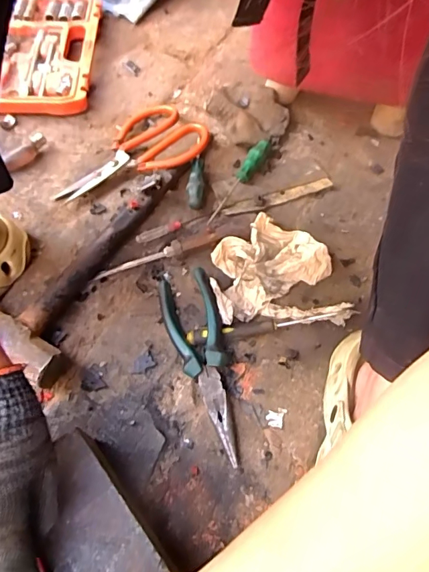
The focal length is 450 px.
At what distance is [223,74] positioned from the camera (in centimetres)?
64.7

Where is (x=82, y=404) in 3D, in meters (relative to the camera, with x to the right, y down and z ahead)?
(-0.121, 0.108, 0.412)

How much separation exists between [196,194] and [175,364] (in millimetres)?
201

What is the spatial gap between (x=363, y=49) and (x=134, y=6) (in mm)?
412

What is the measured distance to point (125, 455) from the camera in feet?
1.28

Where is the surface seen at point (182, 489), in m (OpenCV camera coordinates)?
(-0.027, 0.173, 0.381)

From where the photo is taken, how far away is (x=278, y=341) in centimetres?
45.5

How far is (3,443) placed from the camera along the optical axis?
26.0 centimetres

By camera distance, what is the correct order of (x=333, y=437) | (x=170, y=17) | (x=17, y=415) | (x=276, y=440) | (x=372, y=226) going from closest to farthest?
(x=17, y=415) → (x=333, y=437) → (x=276, y=440) → (x=372, y=226) → (x=170, y=17)

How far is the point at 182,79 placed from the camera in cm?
64.5

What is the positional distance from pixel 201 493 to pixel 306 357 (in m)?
0.16

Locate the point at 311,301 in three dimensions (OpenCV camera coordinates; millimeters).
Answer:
(102, 16, 475)

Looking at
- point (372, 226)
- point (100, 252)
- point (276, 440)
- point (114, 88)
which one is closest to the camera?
point (276, 440)

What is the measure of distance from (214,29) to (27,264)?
0.47 metres

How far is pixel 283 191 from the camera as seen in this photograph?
54.6 centimetres

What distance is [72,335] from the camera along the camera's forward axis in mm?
445

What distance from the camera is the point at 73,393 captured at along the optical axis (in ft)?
1.37

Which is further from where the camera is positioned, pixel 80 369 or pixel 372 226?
pixel 372 226

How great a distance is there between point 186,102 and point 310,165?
199 millimetres

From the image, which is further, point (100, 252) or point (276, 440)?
point (100, 252)

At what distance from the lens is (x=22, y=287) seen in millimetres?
470

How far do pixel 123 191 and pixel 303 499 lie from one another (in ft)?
1.44

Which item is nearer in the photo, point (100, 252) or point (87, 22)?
point (100, 252)
